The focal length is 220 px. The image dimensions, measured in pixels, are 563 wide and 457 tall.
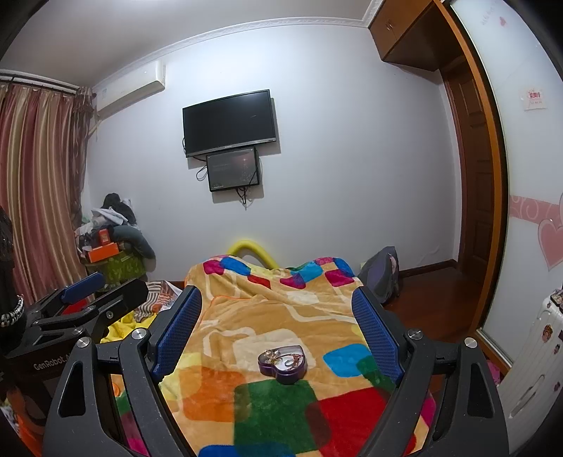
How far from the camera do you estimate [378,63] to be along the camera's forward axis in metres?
1.366

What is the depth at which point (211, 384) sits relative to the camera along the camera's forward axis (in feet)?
1.087

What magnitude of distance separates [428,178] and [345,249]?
1.053 m

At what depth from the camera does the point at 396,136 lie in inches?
60.03

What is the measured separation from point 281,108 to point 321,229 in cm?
103.8

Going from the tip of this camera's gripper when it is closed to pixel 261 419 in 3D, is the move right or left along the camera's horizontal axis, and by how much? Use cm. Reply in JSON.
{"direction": "left", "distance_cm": 2.2}

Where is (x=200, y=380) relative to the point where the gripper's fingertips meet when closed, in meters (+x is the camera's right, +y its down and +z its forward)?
(-0.145, 0.254, 0.207)

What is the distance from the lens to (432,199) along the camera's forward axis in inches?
63.98

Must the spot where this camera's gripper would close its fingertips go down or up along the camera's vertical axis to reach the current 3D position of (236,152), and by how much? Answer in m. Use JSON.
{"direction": "up", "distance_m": 0.650}

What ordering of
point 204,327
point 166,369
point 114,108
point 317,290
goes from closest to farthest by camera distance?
1. point 166,369
2. point 204,327
3. point 317,290
4. point 114,108

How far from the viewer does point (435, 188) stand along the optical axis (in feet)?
5.247

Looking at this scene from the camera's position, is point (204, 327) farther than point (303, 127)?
No

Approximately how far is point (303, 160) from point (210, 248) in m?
1.068

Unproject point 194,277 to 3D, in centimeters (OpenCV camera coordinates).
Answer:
(-36.3, 20.3, 92.8)

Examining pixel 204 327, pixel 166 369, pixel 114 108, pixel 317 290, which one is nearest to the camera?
pixel 166 369

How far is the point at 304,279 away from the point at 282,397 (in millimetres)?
693

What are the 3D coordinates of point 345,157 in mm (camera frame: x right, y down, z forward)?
(563, -602, 1598)

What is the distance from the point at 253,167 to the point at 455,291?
2.012 m

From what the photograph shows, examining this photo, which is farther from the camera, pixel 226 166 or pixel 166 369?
pixel 226 166

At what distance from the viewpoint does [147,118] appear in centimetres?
158.2

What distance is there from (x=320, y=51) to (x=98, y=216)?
2.461 metres

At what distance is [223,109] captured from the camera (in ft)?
4.856

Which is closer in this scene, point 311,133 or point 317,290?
point 317,290

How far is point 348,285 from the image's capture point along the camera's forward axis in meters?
0.866

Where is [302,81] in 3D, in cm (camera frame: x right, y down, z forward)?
(23.1, -125.3, 146.7)

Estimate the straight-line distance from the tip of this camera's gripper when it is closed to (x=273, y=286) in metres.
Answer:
0.834

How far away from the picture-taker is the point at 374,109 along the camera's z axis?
148.5cm
